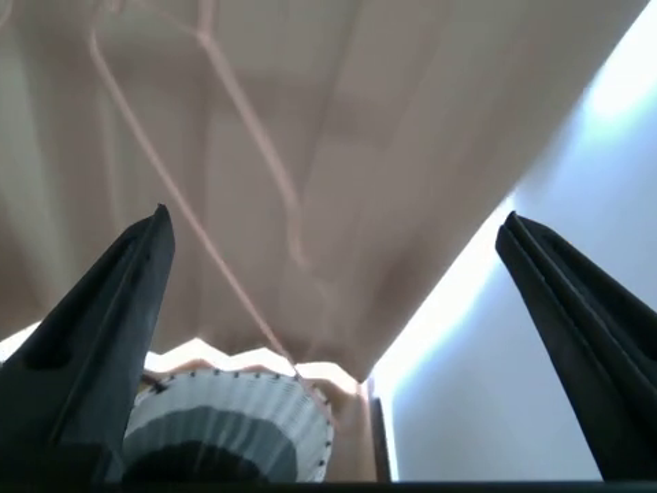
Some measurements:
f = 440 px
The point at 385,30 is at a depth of 55 centimeters.
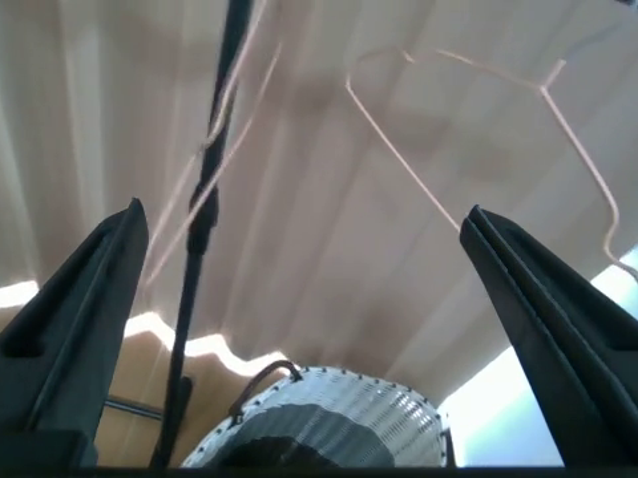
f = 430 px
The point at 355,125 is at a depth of 73 centimeters.
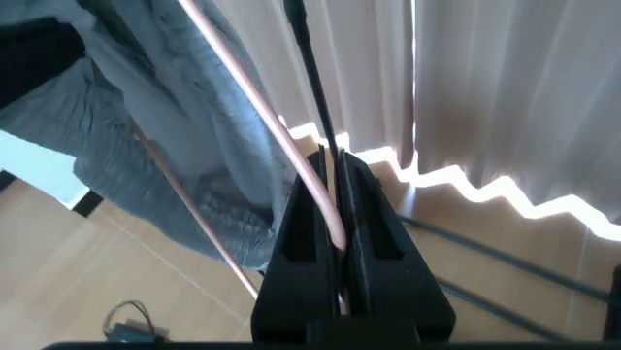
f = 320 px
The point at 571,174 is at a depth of 83 centimeters.
